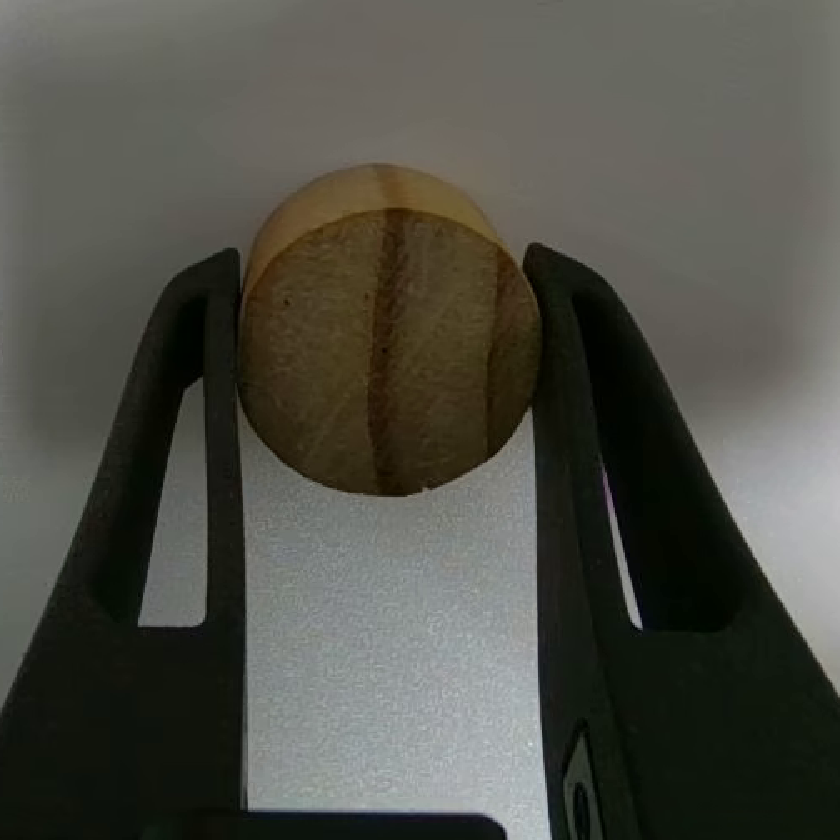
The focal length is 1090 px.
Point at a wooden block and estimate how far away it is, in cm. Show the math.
Location: (389, 350)
Edge pixels: (240, 314), (538, 347)
Size in pixels = √((538 - 240)² + (347 - 314)²) = 300 px
Actual size ≈ 2.9 cm
Depth = focal length · actual size / size in pixels = 1090 · 2.9 / 300 = 10.5 cm
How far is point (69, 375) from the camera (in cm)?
13.4
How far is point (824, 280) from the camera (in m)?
0.133
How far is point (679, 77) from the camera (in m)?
0.124
